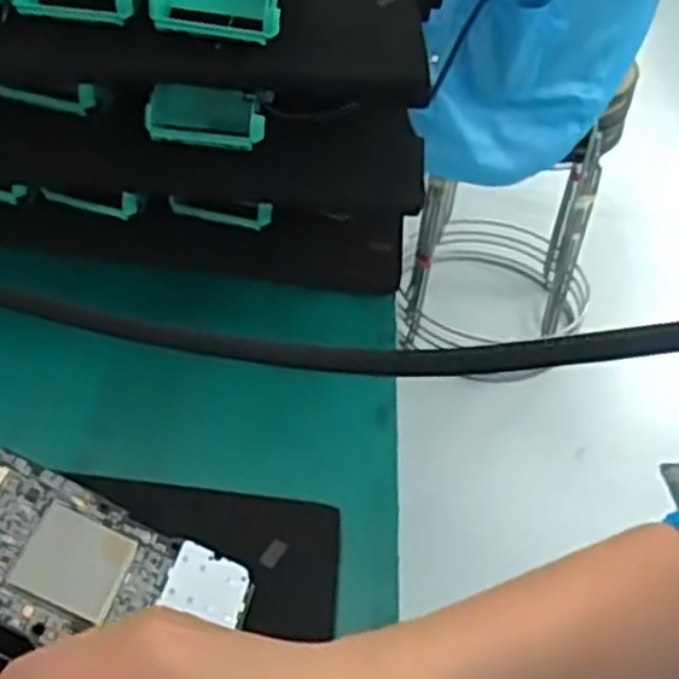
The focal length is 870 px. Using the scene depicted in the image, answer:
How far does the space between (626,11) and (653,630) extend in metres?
1.00

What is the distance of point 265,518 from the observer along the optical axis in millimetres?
422

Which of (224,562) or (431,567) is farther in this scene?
(431,567)

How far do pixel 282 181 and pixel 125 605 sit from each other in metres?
0.26

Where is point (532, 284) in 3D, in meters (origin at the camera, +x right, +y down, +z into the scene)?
(0.402, -0.117, 1.851)

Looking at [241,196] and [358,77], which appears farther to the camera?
[241,196]

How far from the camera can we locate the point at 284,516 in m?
0.42

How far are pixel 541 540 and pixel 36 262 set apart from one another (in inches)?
46.91

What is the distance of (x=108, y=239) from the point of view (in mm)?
562

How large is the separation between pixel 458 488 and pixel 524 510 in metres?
0.12

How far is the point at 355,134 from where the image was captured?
49.7 cm

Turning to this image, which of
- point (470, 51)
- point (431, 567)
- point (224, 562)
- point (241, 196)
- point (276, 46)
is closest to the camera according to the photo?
point (224, 562)

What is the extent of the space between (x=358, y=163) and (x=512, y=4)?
681 millimetres

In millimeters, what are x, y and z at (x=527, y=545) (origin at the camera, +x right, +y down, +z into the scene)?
(319, 350, 1539)

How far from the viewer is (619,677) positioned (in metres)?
0.34

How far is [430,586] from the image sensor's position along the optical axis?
1.54 m

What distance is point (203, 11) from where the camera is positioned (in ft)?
1.57

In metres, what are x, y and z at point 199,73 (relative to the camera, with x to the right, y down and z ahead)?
(-0.077, -0.146, 0.467)

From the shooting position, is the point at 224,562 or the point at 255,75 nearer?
the point at 224,562

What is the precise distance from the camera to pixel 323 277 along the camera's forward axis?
559 millimetres

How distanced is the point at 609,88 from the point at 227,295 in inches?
34.14

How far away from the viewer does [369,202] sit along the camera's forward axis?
515 millimetres

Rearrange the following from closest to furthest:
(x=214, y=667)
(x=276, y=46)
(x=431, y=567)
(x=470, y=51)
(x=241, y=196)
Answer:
(x=214, y=667) → (x=276, y=46) → (x=241, y=196) → (x=470, y=51) → (x=431, y=567)
